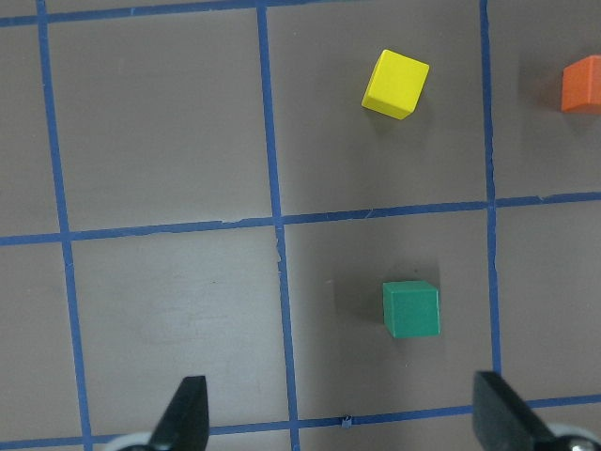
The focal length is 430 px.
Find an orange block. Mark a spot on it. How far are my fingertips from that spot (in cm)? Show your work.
Where the fingertips would meet: pixel (336, 383), depth ≈ 16.0 cm
Orange block: pixel (584, 85), depth ≈ 44.5 cm
Forward = object depth - fingertip depth = 44.5 - 16.0 = 28.5 cm
Right of the fingertips ≈ 27.6 cm
Down from the fingertips ≈ -20.2 cm
Total distance = √(forward² + right² + down²) = √(28.5² + 27.6² + (-20.2)²) = 44.5 cm
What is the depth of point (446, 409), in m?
0.51
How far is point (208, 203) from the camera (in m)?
0.49
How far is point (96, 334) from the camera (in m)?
0.50
